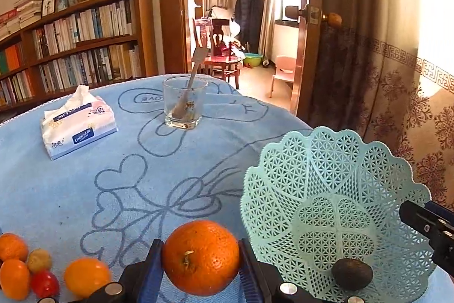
Q1. Which one is the better candidate to cover up the other by being placed over it, the tissue pack or the large orange seen at (199, 253)?
A1. the tissue pack

Q2. Which one would leave less free room on a small plate if set down on it, the large orange seen at (199, 253) or the tissue pack?
A2. the tissue pack

Q3. Making a two-panel strip of the dark brown fruit seen at (352, 274) and the tissue pack arranged as they are in the photo, which panel goes on the right, the tissue pack or the dark brown fruit seen at (352, 274)?
A3. the dark brown fruit

Q4. Suppose the tissue pack and the dark brown fruit seen at (352, 274) swapped positions. From the camera's view, which side of the dark brown fruit seen at (352, 274) would the tissue pack sit on, right or left?
A4. right

